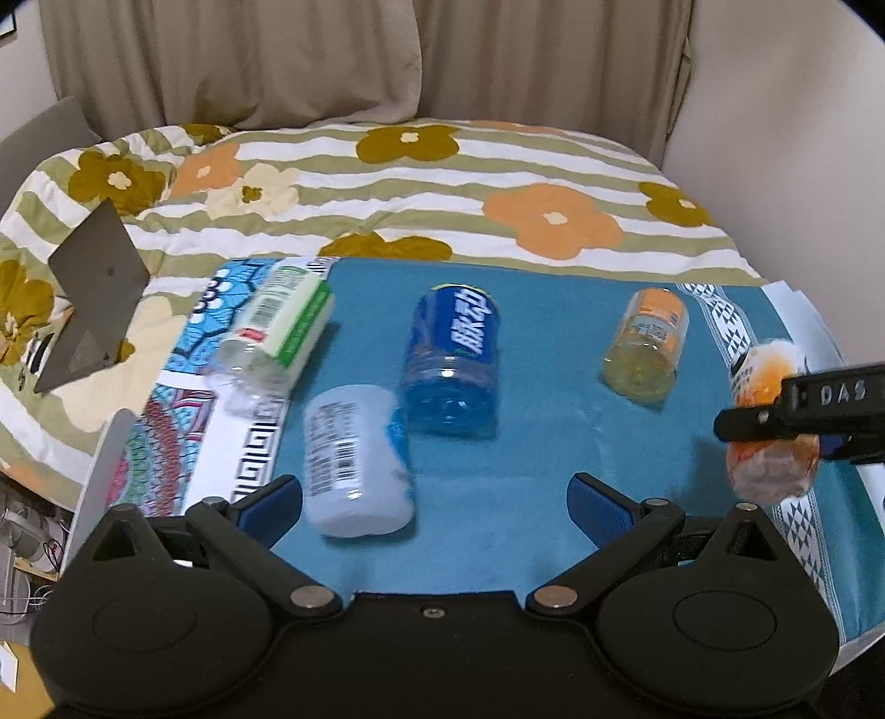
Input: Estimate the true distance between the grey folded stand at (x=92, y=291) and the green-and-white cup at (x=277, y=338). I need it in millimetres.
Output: 499 mm
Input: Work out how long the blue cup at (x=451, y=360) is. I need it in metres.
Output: 0.103 m
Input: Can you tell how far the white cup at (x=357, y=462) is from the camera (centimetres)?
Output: 20.3 cm
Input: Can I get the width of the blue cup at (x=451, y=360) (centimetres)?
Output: 5.8 cm
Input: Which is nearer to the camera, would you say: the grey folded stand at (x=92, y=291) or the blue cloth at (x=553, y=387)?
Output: the blue cloth
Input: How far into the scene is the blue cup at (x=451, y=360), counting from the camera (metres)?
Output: 0.243 m
